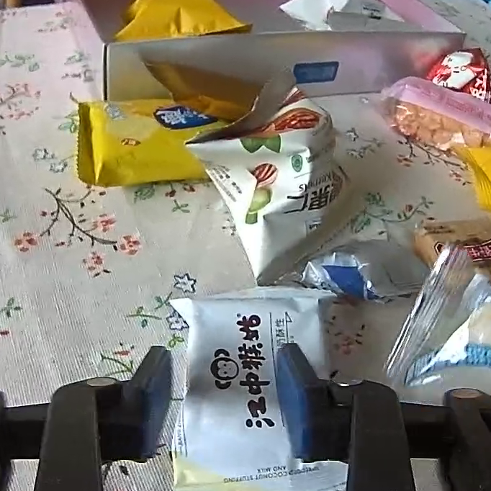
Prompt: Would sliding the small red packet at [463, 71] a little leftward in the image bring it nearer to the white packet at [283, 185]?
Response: Yes

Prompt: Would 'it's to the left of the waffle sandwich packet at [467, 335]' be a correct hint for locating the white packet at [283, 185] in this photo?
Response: Yes

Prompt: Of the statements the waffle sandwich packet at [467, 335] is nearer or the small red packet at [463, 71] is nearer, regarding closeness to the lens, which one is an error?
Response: The small red packet is nearer

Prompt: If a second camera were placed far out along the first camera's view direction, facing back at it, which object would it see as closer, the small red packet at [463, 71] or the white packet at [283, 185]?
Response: The small red packet

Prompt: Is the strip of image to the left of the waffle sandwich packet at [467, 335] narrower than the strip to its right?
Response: No

